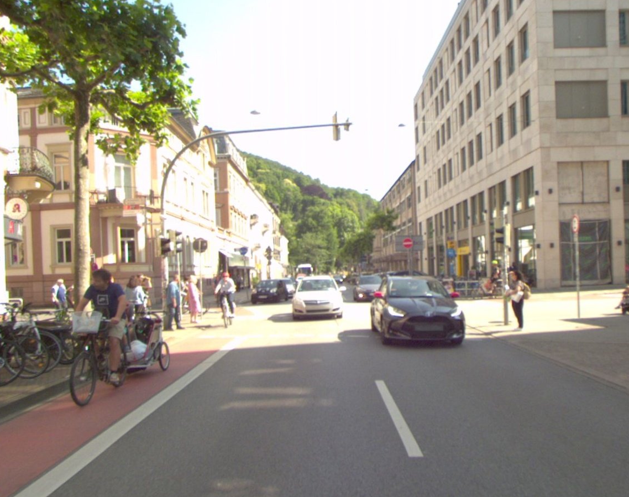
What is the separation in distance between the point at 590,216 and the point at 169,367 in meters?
29.0

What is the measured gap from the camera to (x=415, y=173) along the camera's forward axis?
71.4m

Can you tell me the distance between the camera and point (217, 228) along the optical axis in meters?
48.1

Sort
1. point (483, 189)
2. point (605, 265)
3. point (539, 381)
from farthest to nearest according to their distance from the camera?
point (483, 189)
point (605, 265)
point (539, 381)

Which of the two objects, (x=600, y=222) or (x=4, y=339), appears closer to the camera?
(x=4, y=339)

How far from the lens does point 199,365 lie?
32.0ft

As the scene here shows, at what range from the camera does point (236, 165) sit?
5959 centimetres

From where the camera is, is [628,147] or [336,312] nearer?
[336,312]

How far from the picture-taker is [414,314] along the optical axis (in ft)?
35.8

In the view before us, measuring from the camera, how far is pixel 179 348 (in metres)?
12.6

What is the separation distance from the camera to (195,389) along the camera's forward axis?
768 centimetres

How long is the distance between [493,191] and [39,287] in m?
32.5

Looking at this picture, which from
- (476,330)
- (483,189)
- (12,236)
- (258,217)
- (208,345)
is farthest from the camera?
(258,217)

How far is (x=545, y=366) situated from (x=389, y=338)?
3384 mm

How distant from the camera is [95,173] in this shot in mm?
29604

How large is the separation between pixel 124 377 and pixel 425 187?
6120cm

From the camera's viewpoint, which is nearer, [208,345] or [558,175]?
[208,345]

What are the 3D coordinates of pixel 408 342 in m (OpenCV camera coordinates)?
(2.30, 2.25, 11.74)

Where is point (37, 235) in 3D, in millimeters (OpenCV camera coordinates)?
(-15627, -690, 29796)

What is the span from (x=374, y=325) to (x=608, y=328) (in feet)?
20.5

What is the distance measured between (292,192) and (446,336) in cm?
3923

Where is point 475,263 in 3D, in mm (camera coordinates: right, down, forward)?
(14839, 1411, 44910)

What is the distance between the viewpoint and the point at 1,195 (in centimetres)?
1629
